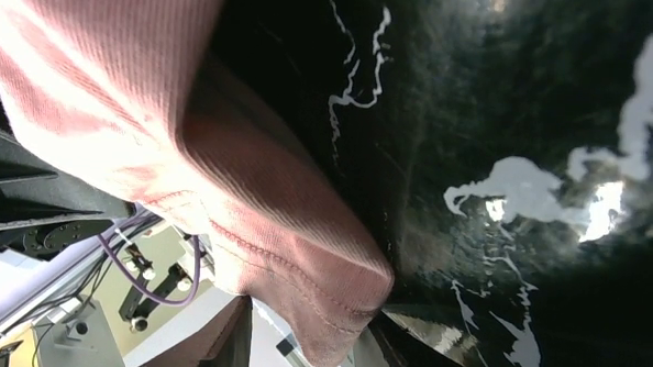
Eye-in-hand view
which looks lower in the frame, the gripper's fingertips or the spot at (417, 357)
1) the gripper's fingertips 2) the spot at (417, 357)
2)
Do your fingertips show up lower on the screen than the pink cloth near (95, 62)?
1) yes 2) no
1)
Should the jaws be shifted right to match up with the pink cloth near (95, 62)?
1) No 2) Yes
1)
